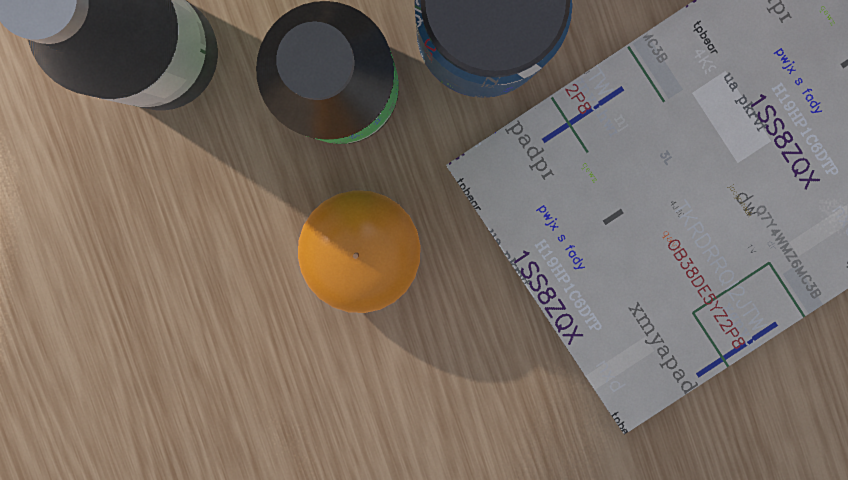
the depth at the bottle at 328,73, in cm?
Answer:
54.4 cm or so.
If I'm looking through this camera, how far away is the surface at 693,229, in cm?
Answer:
Somewhere near 71.4 cm.
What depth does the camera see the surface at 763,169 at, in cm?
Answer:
I'd say 71.2 cm.
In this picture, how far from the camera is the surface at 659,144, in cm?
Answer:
That's 71.2 cm.
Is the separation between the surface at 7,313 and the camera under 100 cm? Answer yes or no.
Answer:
yes
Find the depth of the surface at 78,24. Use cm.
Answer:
50.2 cm.
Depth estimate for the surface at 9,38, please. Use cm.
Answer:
The camera is 72.0 cm from the surface at 9,38.
